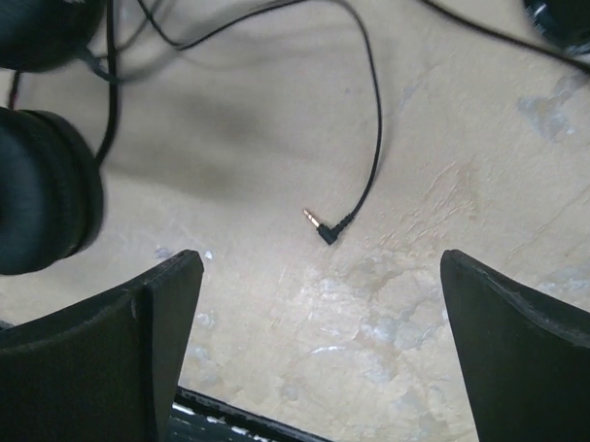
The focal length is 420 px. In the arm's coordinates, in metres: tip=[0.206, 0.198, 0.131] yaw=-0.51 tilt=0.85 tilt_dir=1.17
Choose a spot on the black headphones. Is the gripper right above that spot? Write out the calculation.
Black headphones: at (17, 208)
Spot straight below the gripper: (345, 229)
Error right in the picture ≈ -0.114 m
Error up in the picture ≈ 0.018 m
Picture right, in the arm's axes = (cos(yaw), sin(yaw)) = (cos(-0.51), sin(-0.51)) = (0.873, -0.488)
Picture up, in the arm's axes = (-sin(yaw), cos(yaw)) = (0.488, 0.873)
Move = error right * picture right + error up * picture up = -0.114 * (0.873, -0.488) + 0.018 * (0.488, 0.873) = (-0.091, 0.071) m
New position = tip + move = (0.206, 0.198) + (-0.091, 0.071) = (0.115, 0.269) m
Length of the move = sqrt((-0.091)^2 + 0.071^2) = 0.115 m
Lined up (within 0.02 m)? 0.115 >= 0.02, so no
